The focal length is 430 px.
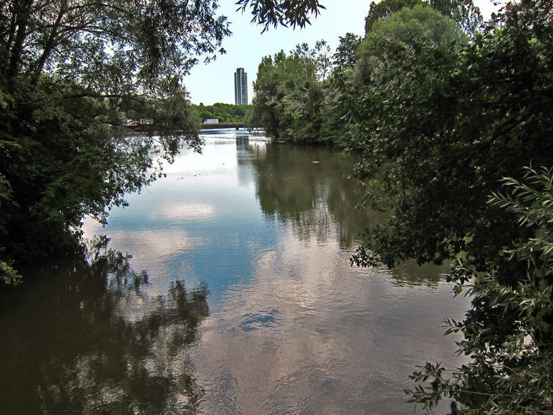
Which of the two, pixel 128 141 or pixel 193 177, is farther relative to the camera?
pixel 193 177

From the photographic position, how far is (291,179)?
24364mm

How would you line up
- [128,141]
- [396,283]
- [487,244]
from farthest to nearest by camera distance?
1. [128,141]
2. [396,283]
3. [487,244]

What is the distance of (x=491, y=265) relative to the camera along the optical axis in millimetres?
5164

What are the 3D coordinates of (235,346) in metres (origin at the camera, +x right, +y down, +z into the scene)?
(-0.70, 2.39, 7.42)

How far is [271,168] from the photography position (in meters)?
30.0

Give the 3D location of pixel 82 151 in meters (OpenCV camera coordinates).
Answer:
(-4.95, -1.42, 11.12)

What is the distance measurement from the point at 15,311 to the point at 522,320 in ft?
30.3

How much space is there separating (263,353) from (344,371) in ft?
4.57

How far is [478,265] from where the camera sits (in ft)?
17.3

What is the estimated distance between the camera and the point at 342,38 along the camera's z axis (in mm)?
6124

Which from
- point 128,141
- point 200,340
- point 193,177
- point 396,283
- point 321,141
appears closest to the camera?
point 200,340

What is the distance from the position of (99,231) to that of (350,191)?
427 inches

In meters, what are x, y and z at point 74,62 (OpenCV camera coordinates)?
(-5.73, -4.11, 12.33)

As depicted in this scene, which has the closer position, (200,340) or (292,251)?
(200,340)

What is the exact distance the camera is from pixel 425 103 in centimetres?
532

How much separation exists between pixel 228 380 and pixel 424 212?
12.4 ft

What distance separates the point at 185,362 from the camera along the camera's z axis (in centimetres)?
702

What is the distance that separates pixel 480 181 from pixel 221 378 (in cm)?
465

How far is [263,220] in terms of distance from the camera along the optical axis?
1577 centimetres

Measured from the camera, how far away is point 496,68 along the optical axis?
5.03 m

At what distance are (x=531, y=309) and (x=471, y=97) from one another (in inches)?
117

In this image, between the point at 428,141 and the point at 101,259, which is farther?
the point at 101,259
